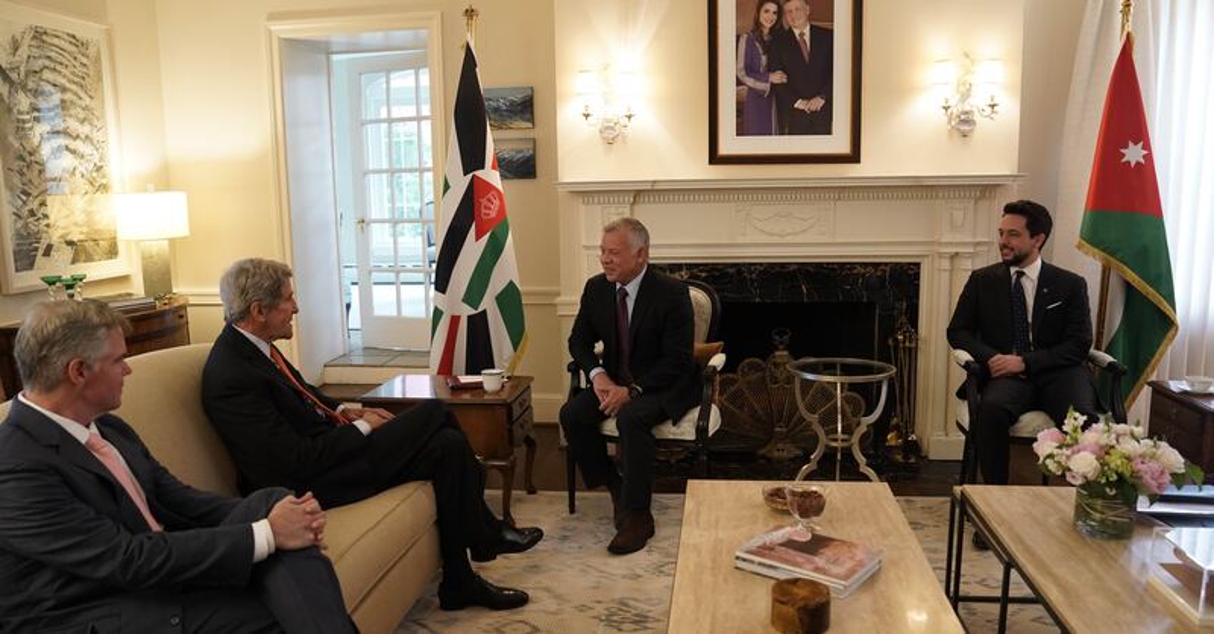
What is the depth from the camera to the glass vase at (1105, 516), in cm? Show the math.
Opposite edges: (1073, 514), (1136, 514)
Real size across the line of sight ~ 15.8 cm
Apparent size = 1136 - 1073 = 63 px
Focal length ~ 870 px
Depth = focal length * real size / apparent size = 870 * 15.8 / 63 = 218.2 cm
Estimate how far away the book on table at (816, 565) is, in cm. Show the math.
Opposite edges: (746, 543), (871, 576)
Real size across the line of sight ~ 31.2 cm
Apparent size = sqrt((871 - 746)**2 + (576 - 543)**2) = 129 px
Depth = focal length * real size / apparent size = 870 * 31.2 / 129 = 210.4 cm
